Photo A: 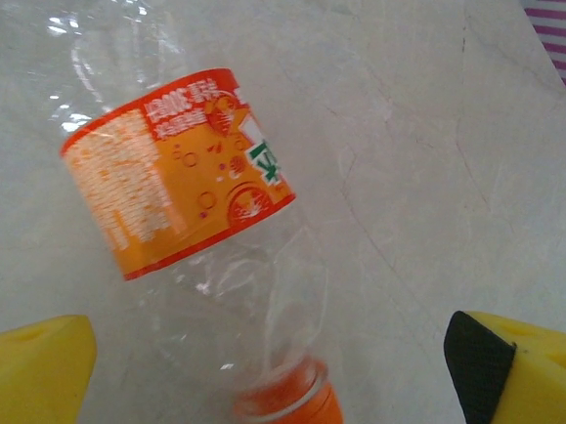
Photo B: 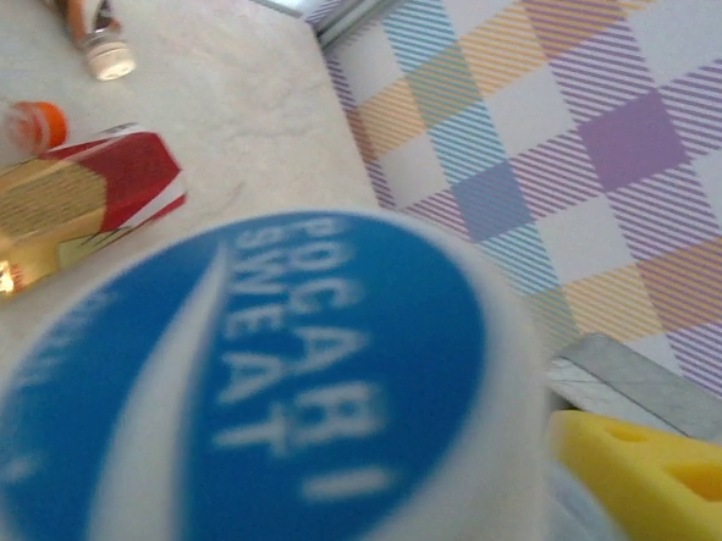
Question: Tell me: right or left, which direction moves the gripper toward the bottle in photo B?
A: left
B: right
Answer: A

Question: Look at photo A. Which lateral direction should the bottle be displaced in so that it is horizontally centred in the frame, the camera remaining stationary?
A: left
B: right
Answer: B

